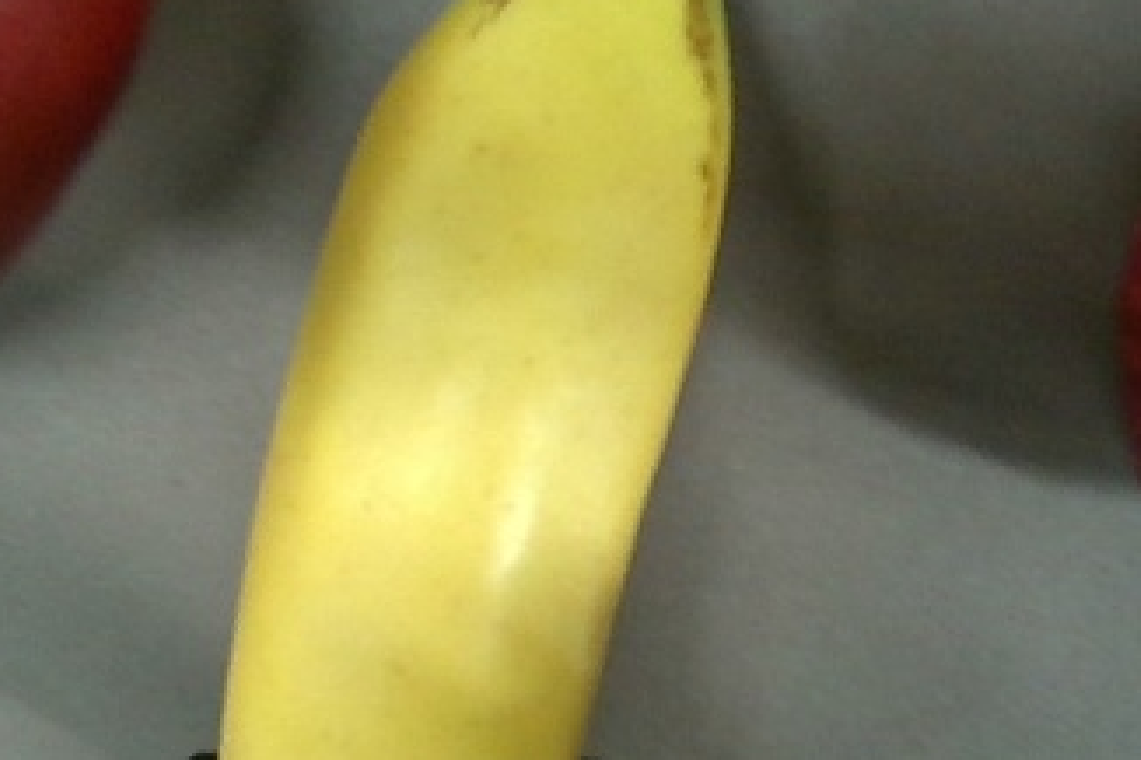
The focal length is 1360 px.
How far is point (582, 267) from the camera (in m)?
0.115
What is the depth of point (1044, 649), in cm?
15.8
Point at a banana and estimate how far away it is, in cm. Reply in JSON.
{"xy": [512, 281], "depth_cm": 11.4}
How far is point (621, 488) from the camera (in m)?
0.121
